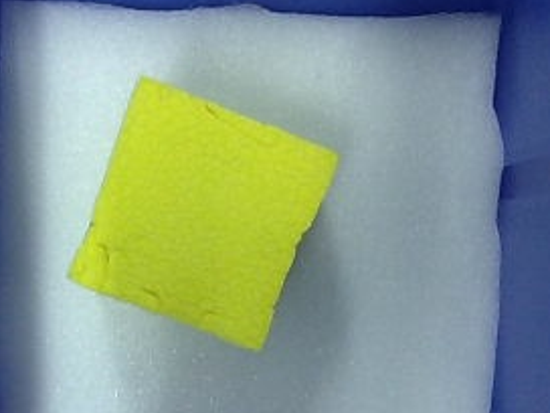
Input: Along the viewing direction, how far away is the spot at pixel (373, 7) in cm? A rough figure will do.
Output: 33
Input: Compute the depth of the spot at pixel (37, 351) in camera coordinates. Measure in cm. A rough figure will do.
Output: 31
Input: what is distance of the spot at pixel (83, 399) to the camera
Measure in cm. A rough figure will do.
Output: 31
Input: What's the as-the-crow-flies distance from the spot at pixel (356, 189) to the spot at pixel (245, 9) in cm? A rough figure will do.
Output: 7
Input: For this image, determine the depth of the spot at pixel (401, 63). Measure in cm. A rough figure will do.
Output: 32
Input: how far away is the spot at pixel (356, 189) from the camera in this shot
Measure in cm. A rough figure will do.
Output: 32
Input: Distance of the spot at pixel (536, 357) from the lens in cm? A rough figure will do.
Output: 29
Input: the depth at the spot at pixel (245, 9) in cm? A rough figure will do.
Output: 32
